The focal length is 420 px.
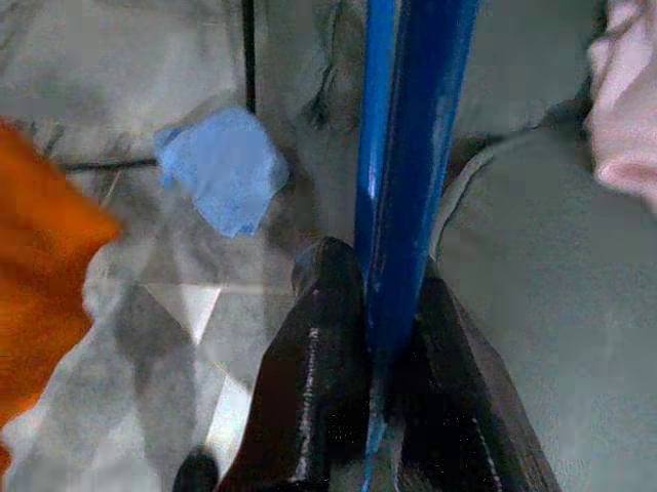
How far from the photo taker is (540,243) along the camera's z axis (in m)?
0.228

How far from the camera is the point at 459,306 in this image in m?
0.069

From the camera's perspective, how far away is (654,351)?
0.197m

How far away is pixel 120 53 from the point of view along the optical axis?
888 millimetres

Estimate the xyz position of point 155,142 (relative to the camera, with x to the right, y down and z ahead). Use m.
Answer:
(-0.339, -0.185, 0.805)

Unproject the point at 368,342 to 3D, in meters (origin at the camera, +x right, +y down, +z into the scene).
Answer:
(0.006, 0.017, 0.065)

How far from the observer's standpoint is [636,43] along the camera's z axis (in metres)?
0.273

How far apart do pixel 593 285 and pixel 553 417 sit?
0.230 feet

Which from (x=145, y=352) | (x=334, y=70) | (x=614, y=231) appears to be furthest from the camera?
(x=145, y=352)

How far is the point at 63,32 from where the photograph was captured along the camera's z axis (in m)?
0.888

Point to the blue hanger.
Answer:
[410,154]

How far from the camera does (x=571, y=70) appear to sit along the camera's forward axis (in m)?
0.261

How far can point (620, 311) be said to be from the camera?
0.206 m

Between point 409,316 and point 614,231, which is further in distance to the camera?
point 614,231

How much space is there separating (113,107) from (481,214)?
0.837 metres

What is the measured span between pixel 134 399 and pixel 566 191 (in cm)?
68.4

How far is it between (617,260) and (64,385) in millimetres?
752
